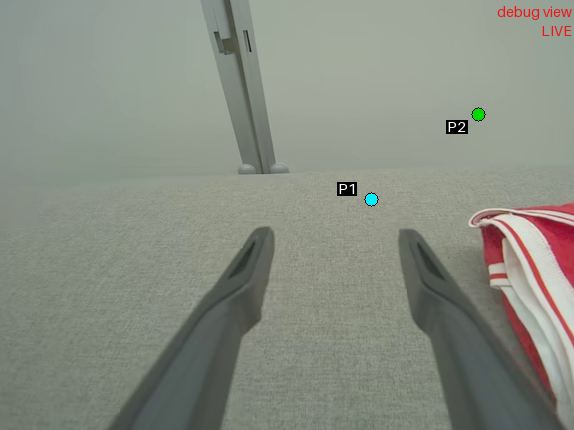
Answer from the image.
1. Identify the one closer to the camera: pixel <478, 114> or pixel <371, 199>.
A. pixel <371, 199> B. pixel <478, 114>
A
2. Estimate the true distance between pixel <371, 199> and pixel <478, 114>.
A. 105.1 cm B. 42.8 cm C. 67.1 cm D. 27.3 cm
B
